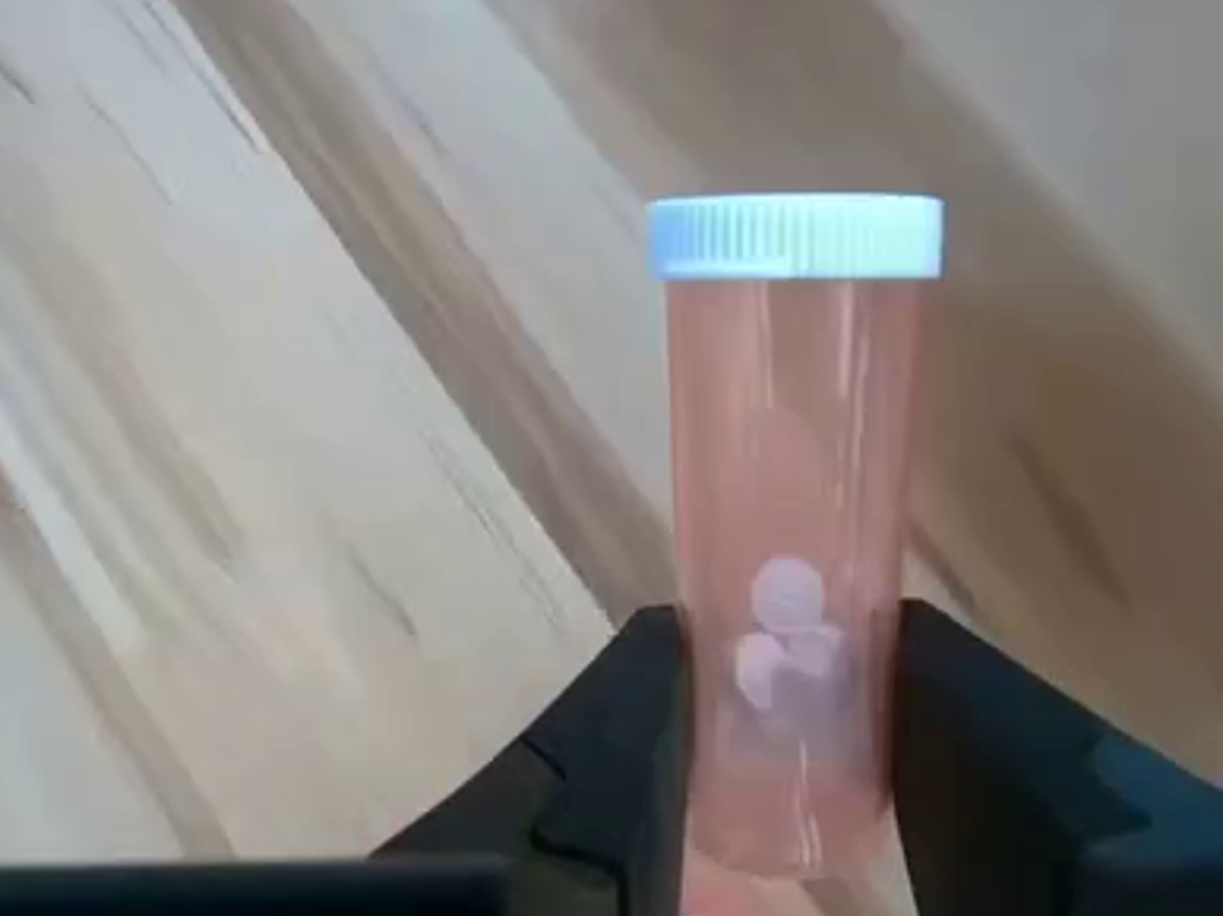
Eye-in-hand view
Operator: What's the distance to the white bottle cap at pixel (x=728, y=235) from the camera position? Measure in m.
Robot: around 0.086m
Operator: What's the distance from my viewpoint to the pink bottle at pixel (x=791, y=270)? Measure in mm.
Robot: around 86mm
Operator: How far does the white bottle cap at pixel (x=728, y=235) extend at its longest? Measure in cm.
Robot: around 2.5cm
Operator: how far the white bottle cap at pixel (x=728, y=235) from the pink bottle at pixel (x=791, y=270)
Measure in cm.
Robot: around 0.6cm
